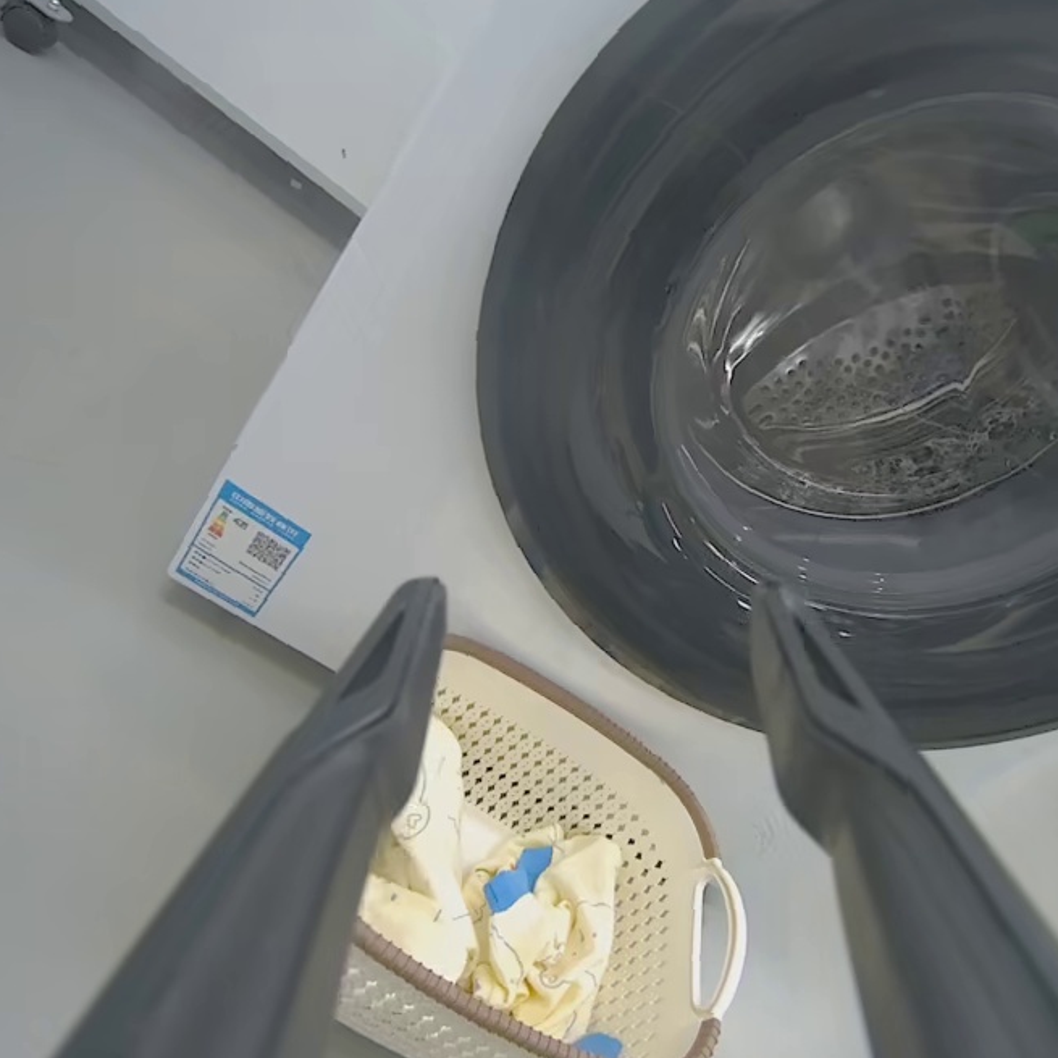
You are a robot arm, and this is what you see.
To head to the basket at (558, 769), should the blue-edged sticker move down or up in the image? Down.
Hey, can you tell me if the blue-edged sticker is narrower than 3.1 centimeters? No.
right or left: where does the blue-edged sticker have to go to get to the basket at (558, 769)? Right.
